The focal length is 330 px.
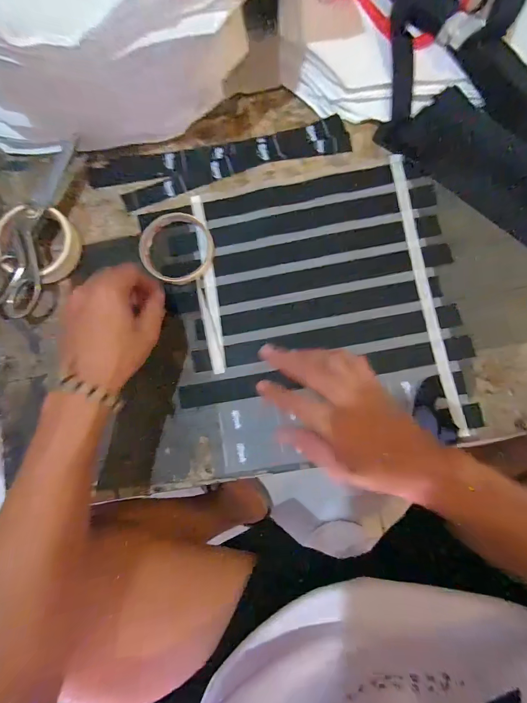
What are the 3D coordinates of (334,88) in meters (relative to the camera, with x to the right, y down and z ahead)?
(0.084, -0.313, 0.392)

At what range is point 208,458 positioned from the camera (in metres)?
0.37

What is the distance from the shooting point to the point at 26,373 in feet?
1.27

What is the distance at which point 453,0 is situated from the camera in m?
0.37

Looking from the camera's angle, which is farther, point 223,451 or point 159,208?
point 159,208

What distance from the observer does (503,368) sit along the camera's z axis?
1.160ft

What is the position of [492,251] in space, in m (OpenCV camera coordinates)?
(0.261, -0.115, 0.378)

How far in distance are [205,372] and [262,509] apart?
42.2 cm

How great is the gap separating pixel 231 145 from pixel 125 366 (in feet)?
1.01

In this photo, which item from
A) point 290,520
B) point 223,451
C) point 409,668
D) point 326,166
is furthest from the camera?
point 290,520

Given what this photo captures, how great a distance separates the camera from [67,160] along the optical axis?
0.40 m

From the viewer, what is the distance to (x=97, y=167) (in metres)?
0.41

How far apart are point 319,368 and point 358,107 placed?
1.082 ft

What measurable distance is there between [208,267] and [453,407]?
0.31 metres

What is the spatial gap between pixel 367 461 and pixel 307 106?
416 mm

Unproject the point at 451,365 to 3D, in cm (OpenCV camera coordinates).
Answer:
(20.3, 1.5, 35.5)

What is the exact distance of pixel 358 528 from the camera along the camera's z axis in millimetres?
706

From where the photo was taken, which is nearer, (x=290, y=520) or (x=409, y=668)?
(x=409, y=668)

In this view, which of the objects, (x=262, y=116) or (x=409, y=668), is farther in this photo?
(x=262, y=116)

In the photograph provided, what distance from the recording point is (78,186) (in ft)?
1.35

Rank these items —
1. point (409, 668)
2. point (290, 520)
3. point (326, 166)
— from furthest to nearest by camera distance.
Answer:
point (290, 520), point (326, 166), point (409, 668)

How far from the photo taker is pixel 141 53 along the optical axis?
0.36 m

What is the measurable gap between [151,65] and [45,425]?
394 millimetres
